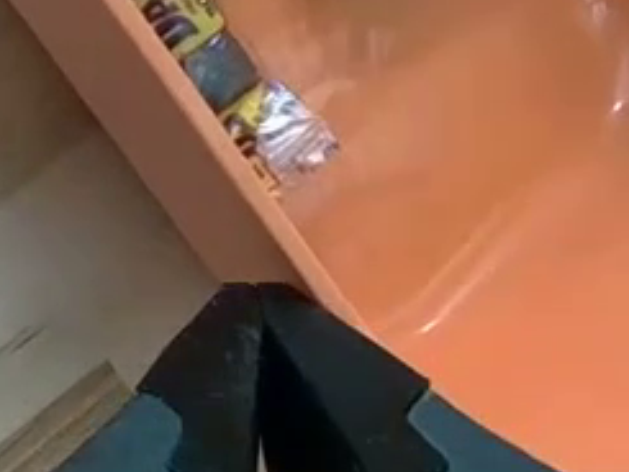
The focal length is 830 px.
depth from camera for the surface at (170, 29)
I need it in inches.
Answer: The camera is 5.6 in from the surface at (170, 29).
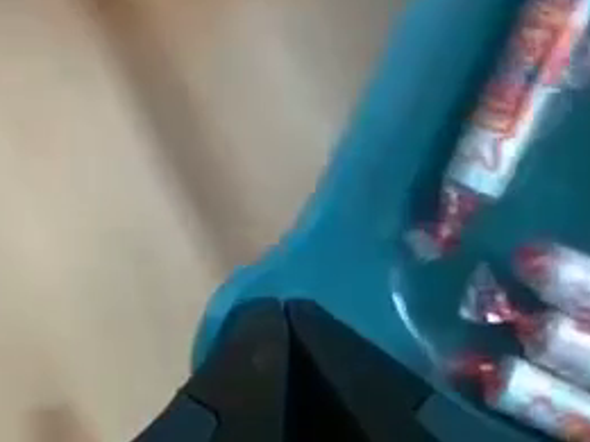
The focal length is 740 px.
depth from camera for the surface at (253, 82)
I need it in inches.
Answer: The camera is 7.0 in from the surface at (253, 82).
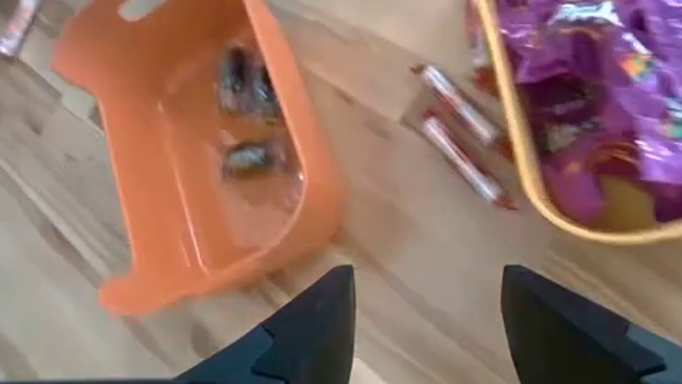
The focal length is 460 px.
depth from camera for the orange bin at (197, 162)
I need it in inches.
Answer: The camera is 14.1 in from the orange bin at (197, 162).
